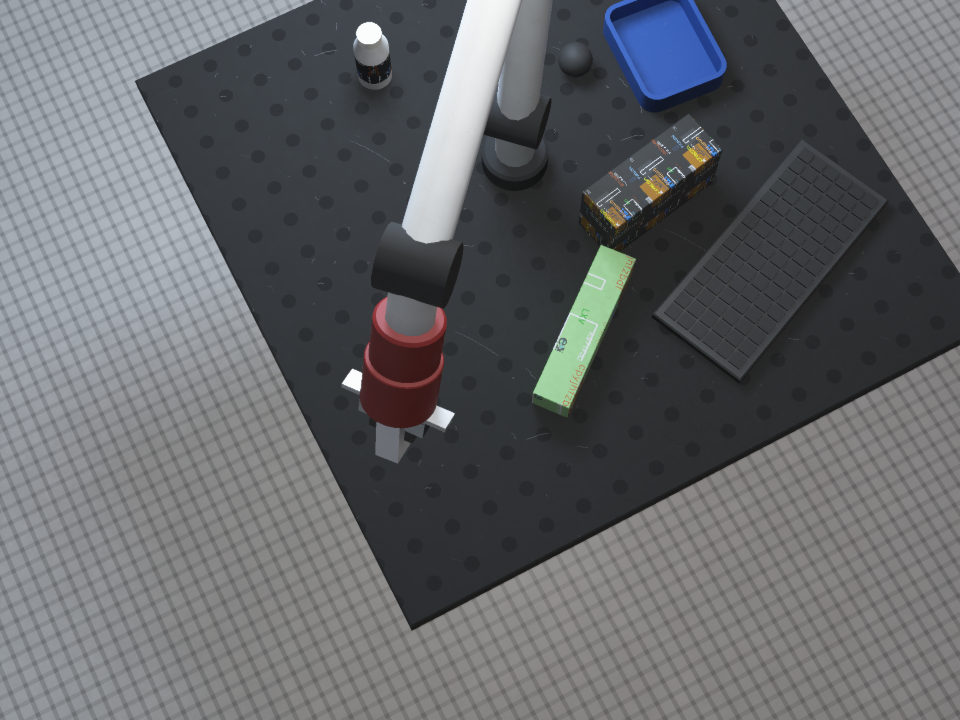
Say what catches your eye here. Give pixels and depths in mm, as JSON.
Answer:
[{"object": "bottle", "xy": [372, 57], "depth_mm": 1837}, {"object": "ball", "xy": [575, 59], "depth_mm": 1872}]

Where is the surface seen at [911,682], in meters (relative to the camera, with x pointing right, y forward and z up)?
(0.680, 2.383, -0.508)

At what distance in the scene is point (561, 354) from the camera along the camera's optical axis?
5.743 ft

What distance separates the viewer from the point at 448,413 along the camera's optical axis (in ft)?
4.948

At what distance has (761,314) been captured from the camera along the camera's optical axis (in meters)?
1.787

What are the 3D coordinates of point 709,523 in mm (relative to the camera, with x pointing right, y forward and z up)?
(375, 2468, -267)

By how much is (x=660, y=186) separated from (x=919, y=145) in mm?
1101

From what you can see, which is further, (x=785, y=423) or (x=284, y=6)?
(x=284, y=6)

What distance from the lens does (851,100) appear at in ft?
8.907

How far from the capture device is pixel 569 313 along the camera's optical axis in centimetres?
176.7

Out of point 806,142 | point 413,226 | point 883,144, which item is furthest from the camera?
point 883,144

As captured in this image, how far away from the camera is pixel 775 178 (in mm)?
1847

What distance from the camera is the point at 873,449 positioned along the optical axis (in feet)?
8.221

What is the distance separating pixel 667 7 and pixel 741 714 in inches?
43.65

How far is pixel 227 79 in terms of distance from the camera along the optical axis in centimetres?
191.3

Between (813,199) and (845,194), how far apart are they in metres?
0.041

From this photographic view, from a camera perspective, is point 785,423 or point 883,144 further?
point 883,144

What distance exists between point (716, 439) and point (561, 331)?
0.219 meters
